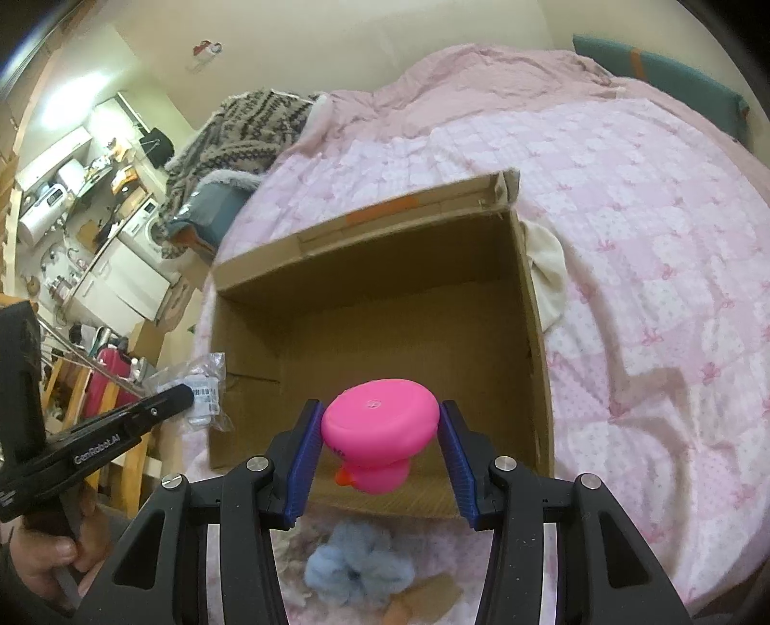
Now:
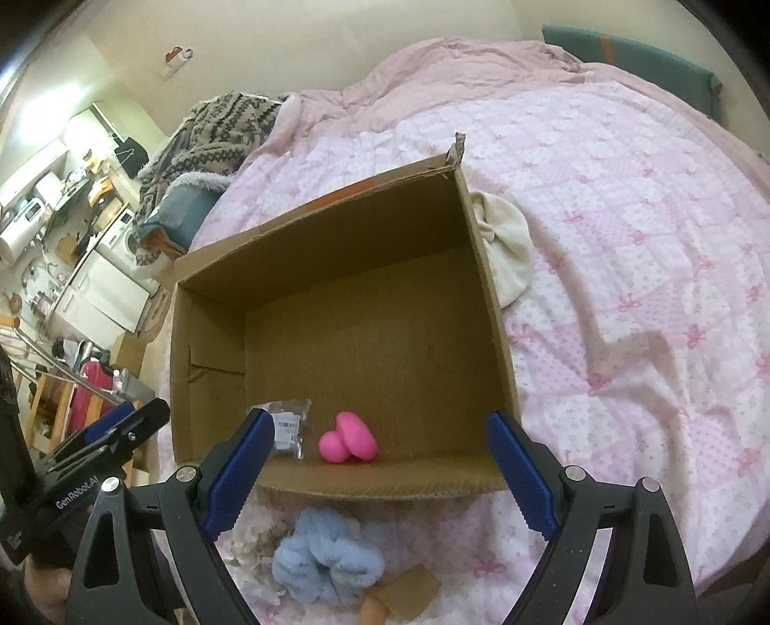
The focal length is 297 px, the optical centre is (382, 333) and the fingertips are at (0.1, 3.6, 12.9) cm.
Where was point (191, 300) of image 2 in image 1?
[230, 307]
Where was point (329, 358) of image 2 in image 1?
[369, 376]
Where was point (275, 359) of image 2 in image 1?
[312, 372]
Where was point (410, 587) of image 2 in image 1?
[434, 593]
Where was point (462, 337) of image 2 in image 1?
[498, 364]
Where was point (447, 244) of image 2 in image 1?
[493, 275]
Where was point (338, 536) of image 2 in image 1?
[373, 546]
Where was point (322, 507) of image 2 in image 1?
[358, 519]
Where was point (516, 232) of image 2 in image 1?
[552, 261]
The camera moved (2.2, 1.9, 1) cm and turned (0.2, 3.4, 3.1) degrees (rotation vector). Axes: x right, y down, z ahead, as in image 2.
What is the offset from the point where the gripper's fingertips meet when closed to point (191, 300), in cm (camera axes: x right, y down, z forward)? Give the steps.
Match in image 1: (230, 307)
Lens distortion: too large to triangulate
Depth by eye ≈ 26.8 cm
Right of the camera ≈ -20.3 cm
Down from the camera ≈ -3.5 cm
Offset = (right, down, depth) - fingertips = (-20.3, -3.5, 26.8) - (0.1, 3.6, 12.9) = (-20.4, -7.1, 13.9) cm
Would closing now pinch that exact spot? no
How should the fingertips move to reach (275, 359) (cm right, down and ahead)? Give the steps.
Match in image 1: (312, 372)
Lens distortion: too large to triangulate
Depth by eye ≈ 31.2 cm
Right of the camera ≈ -11.9 cm
Down from the camera ≈ 2.9 cm
Offset = (right, down, depth) - fingertips = (-11.9, 2.9, 31.2) - (0.1, 3.6, 12.9) = (-12.0, -0.7, 18.3) cm
Would closing now pinch that exact spot? no
